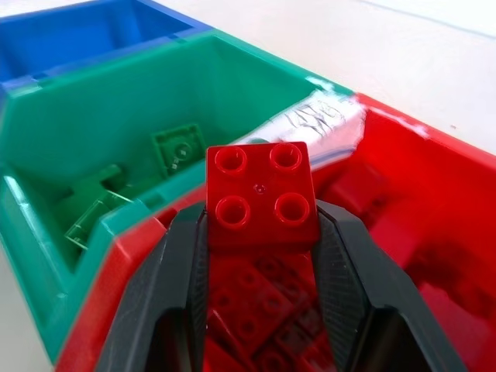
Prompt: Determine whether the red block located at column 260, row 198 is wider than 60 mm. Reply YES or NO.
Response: NO

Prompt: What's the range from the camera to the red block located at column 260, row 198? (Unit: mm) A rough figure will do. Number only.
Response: 89

